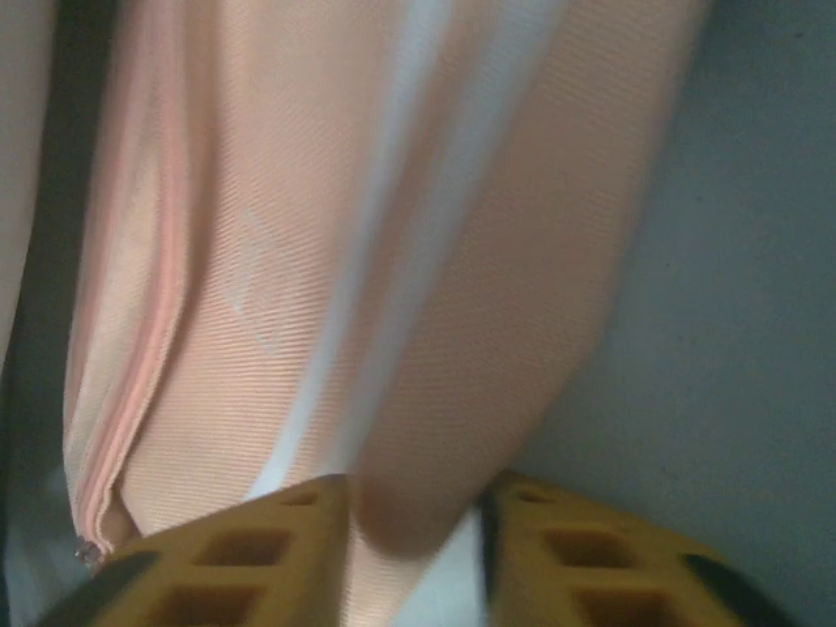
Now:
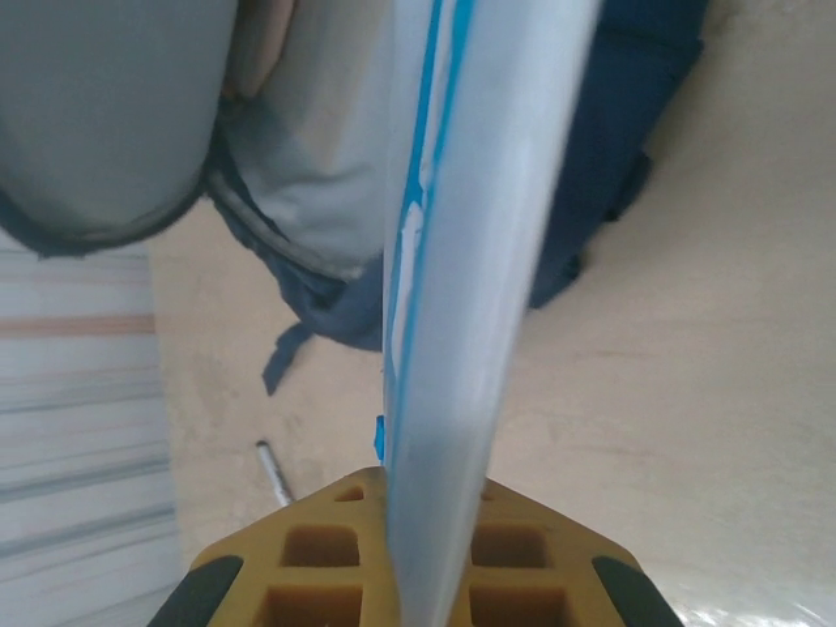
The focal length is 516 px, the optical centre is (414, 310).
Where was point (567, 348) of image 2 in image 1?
out of view
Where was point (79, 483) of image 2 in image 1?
out of view
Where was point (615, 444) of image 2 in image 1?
out of view
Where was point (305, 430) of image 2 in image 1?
out of view
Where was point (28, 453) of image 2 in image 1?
out of view
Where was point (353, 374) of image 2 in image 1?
out of view
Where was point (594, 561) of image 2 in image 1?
on the gripper
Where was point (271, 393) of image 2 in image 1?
out of view
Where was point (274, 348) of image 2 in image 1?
out of view
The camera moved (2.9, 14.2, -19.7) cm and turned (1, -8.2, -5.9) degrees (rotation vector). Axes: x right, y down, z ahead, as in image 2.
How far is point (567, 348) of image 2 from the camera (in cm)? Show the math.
In image 1: out of view, so can't triangulate
Depth ≈ 25.2 cm
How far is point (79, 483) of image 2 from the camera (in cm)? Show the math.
In image 1: out of view, so can't triangulate
Depth ≈ 71.6 cm
